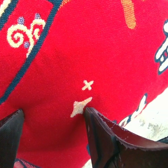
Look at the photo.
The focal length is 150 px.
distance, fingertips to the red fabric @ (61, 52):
2.2 inches
